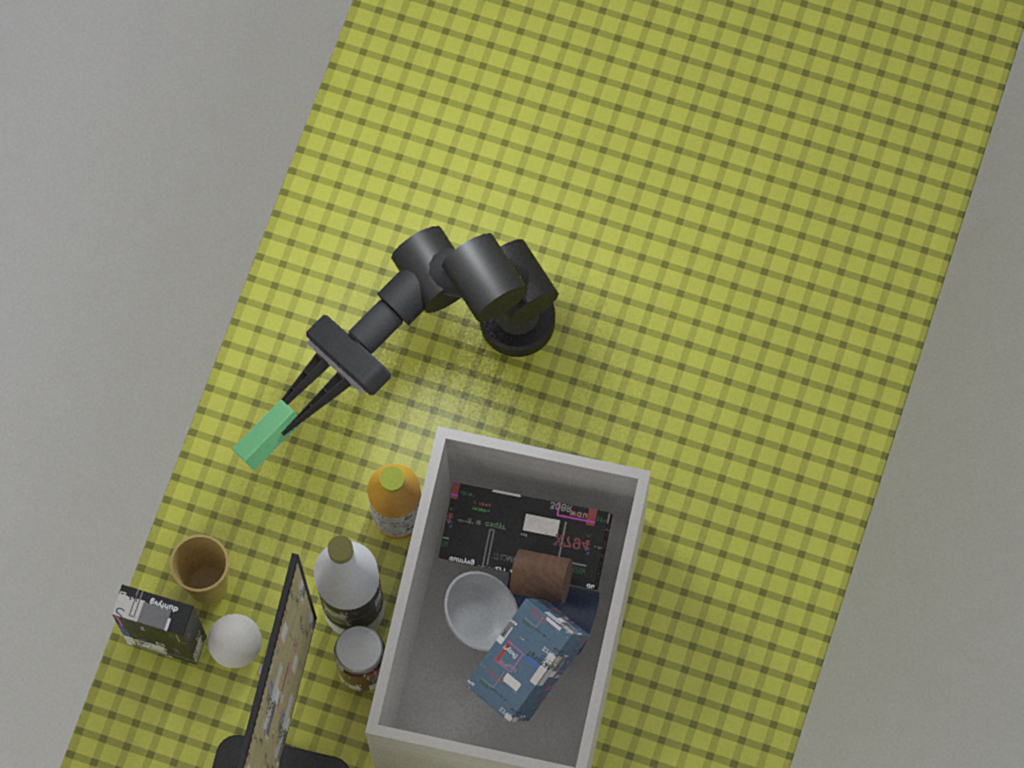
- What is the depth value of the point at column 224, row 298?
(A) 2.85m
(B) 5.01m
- B
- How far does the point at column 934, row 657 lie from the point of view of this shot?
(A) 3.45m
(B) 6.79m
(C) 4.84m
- C
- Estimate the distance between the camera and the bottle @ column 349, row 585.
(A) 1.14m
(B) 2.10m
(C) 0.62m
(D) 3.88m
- D
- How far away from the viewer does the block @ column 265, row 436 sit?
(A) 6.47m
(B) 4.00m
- B
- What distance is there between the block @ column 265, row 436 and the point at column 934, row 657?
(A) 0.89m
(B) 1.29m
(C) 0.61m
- B
